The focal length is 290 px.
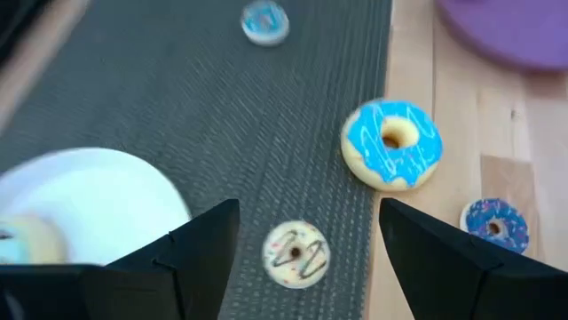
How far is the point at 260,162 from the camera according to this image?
0.254 m

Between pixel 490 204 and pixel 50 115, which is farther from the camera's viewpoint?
pixel 50 115

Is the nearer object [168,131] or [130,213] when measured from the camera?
[130,213]

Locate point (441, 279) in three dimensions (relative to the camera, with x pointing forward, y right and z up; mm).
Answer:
(71, 39, -29)

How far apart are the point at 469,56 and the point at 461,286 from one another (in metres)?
0.313

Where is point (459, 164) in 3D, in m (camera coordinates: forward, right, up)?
(0.251, 0.152, -0.001)

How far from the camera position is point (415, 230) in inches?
3.19

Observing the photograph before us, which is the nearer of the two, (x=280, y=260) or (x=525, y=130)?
(x=280, y=260)

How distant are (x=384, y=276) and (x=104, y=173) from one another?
243 mm

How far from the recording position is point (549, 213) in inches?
9.21

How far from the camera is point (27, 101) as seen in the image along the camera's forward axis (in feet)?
0.922

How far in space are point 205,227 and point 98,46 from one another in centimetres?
32.5

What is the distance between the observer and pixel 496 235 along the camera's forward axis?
21.5 cm

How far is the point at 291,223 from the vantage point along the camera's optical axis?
0.217m

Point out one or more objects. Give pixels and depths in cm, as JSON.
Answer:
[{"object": "cream donut", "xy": [297, 253], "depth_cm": 20.8}]

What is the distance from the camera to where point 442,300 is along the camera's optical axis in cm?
7.1

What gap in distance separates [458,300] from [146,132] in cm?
27.0

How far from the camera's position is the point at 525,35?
0.302m
